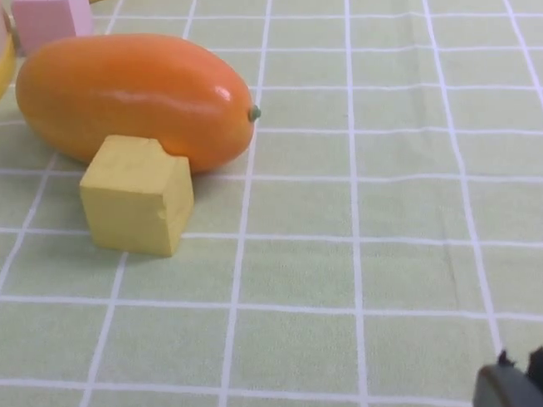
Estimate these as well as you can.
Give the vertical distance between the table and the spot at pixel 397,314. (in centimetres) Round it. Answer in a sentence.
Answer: Measured up from the table, the spot at pixel 397,314 is at 0 cm.
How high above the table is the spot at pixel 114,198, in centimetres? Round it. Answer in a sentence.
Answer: Relative to the table, the height of the spot at pixel 114,198 is 3 cm.
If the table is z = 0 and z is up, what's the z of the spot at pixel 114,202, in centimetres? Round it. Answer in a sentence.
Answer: Measured up from the table, the spot at pixel 114,202 is at 3 cm.
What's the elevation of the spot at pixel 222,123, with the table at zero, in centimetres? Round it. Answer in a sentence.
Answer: Relative to the table, the height of the spot at pixel 222,123 is 4 cm.
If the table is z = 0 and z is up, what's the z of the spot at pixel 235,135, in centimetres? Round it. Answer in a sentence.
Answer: Relative to the table, the height of the spot at pixel 235,135 is 3 cm.
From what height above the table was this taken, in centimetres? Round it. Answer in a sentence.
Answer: The camera is 22 cm above the table.
